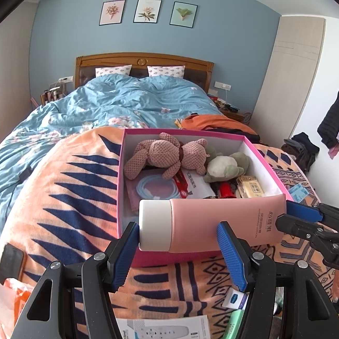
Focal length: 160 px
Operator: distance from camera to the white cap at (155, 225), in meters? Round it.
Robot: Close to 0.11 meters.
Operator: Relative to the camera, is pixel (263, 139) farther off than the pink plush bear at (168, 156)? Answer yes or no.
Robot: Yes.
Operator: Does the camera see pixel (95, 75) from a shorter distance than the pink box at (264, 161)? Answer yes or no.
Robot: No.
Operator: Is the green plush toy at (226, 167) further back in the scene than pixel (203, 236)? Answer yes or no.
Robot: Yes.
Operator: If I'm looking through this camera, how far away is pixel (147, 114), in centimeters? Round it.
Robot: I'd estimate 90 centimeters.
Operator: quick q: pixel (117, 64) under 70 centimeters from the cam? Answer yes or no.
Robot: No.
